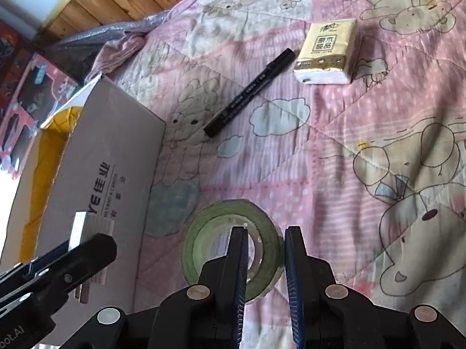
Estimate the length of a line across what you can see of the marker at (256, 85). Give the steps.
Real span ≈ 13.8 cm
Edge pixels: (205, 134), (294, 50)
Apparent span = √((294 - 205)² + (134 - 50)²) = 122 px
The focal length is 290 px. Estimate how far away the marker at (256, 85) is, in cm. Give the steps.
Depth = focal length · real span / apparent span = 290 · 13.8 / 122 = 32.8 cm
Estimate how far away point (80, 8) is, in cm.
59.0
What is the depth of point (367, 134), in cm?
23.1
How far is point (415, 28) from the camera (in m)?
0.25
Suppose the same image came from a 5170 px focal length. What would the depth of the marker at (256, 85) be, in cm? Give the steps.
Depth = focal length · real span / apparent span = 5170 · 13.8 / 122 = 584.8 cm
